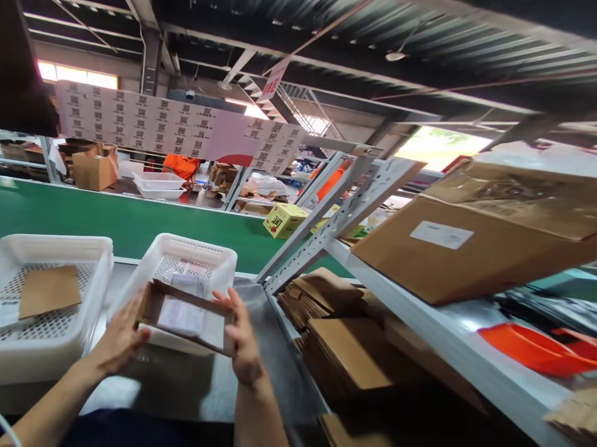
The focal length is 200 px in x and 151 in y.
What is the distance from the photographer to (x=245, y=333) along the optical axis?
0.931ft

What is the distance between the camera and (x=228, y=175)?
7.319ft

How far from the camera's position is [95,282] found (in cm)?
31.8

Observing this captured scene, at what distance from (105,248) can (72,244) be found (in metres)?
0.12

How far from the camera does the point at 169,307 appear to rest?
0.54m

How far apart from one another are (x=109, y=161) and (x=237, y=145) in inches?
55.93

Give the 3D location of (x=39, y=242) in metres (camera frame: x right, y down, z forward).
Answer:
(-0.734, 0.083, 0.317)

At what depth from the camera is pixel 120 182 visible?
1771 mm

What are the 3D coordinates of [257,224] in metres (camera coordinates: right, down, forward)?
(-0.284, 0.013, 1.626)

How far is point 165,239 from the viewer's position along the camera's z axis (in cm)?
63.1

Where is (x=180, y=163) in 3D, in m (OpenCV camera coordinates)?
(-1.066, -0.825, 1.721)

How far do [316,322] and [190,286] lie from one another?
0.41 metres

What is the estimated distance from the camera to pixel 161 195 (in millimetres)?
1383

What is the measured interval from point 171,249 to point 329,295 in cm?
63.2

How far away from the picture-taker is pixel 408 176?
2.335ft

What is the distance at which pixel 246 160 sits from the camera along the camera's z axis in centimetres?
55.0

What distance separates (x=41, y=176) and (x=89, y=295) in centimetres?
186.7
